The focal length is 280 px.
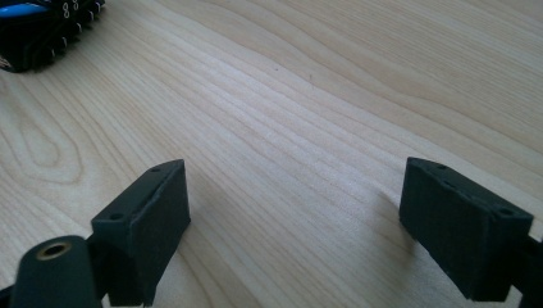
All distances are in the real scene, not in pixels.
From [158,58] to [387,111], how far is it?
0.118 m

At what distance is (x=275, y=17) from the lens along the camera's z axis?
16.1 cm

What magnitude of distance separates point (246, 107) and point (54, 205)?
86 millimetres

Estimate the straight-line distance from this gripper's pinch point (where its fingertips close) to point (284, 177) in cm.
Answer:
0.5

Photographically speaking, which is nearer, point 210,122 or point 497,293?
point 497,293

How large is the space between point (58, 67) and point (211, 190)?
107 mm

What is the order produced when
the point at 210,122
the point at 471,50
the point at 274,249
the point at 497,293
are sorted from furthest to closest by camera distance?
the point at 471,50 → the point at 210,122 → the point at 274,249 → the point at 497,293

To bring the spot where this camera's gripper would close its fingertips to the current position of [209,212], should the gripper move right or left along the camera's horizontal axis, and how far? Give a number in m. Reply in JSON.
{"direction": "left", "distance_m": 0.032}

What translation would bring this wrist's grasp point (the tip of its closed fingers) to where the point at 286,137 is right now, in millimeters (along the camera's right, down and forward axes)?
(-2, -13, 11)

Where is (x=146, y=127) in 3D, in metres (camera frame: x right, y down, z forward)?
(-0.056, -0.012, 0.124)

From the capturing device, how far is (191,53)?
14.6 centimetres

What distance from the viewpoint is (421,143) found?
0.401ft

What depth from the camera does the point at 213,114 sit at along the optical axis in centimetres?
12.8

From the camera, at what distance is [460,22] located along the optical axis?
0.524ft

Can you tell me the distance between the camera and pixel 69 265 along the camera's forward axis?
51 millimetres

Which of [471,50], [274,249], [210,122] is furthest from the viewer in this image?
[471,50]

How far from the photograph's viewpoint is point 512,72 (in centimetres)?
14.2

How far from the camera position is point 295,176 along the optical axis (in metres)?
0.114

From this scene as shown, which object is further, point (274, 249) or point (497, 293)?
point (274, 249)

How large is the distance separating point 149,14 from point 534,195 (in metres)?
0.207

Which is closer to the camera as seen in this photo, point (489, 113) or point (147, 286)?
point (147, 286)

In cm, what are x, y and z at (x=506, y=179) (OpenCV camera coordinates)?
(9.7, 1.0, 11.4)

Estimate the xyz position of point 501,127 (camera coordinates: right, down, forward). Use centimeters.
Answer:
(10.5, -1.2, 12.6)

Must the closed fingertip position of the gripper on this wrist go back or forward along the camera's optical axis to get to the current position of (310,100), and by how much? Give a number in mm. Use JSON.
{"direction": "forward", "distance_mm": 20}

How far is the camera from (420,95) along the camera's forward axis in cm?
13.5

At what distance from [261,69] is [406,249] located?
103 millimetres

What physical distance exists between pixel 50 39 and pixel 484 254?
0.191m
